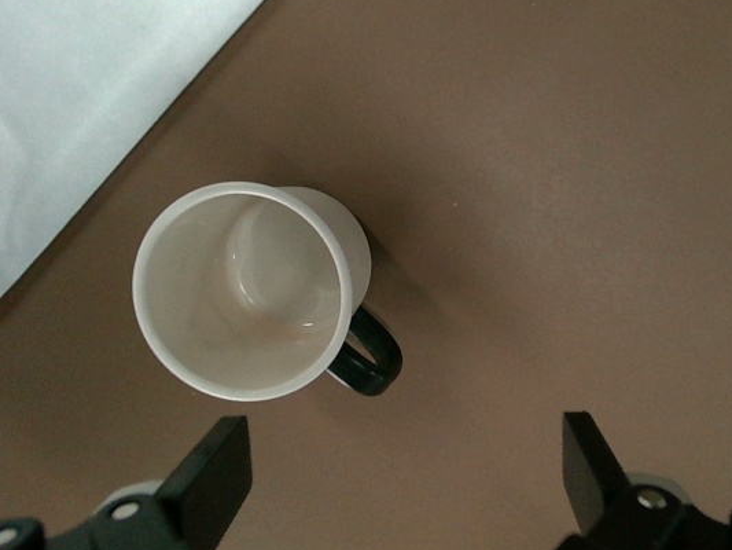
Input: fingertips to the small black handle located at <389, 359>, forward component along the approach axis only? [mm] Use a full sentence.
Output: Counting only the direction the gripper points, the small black handle located at <389, 359> is ahead of the jaw tips by 100 millimeters.
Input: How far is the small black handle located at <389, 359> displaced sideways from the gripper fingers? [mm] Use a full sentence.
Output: The TCP must translate sideways to align with the small black handle located at <389, 359>, by 15 millimeters to the left.
